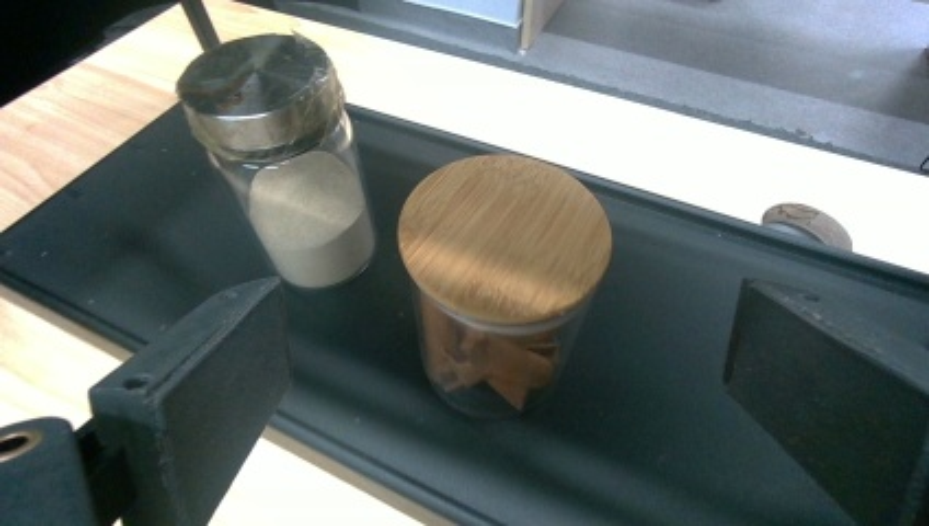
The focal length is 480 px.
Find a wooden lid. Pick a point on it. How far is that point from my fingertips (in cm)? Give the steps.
Where the fingertips would meet: at (500, 299), depth ≈ 11.2 cm
Wooden lid: at (505, 235), depth ≈ 15.0 cm
Ahead = object depth - fingertip depth = 15.0 - 11.2 = 3.8 cm
Right of the fingertips ≈ 0.4 cm
Down from the fingertips ≈ -1.7 cm
Total distance = sqrt(ahead^2 + right^2 + down^2) = sqrt(3.8^2 + 0.4^2 + (-1.7)^2) = 4.2 cm
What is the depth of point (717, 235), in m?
0.26
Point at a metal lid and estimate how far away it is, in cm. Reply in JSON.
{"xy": [261, 95], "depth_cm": 16.4}
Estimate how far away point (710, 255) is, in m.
0.26
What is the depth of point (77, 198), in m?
0.28
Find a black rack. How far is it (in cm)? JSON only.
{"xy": [678, 437], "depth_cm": 20.0}
